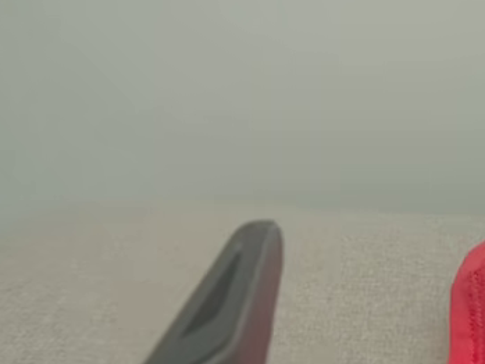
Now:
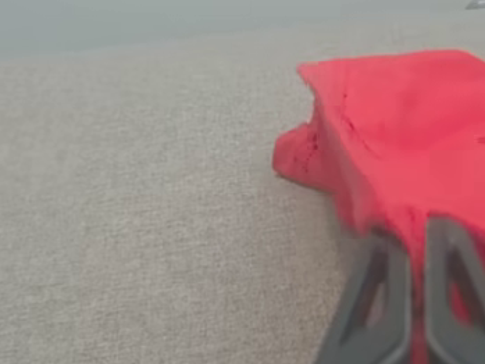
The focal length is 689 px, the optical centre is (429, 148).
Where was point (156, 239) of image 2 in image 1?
out of view
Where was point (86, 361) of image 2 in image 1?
out of view
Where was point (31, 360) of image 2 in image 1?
out of view
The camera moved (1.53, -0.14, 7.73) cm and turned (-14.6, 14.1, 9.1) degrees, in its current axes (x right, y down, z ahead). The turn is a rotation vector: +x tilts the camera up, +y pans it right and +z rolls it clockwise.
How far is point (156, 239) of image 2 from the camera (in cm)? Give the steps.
Match in image 1: out of view, so can't triangulate
Depth by eye ≈ 24.4 cm
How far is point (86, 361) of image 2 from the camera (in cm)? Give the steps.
Match in image 1: out of view, so can't triangulate
Depth by eye ≈ 20.2 cm
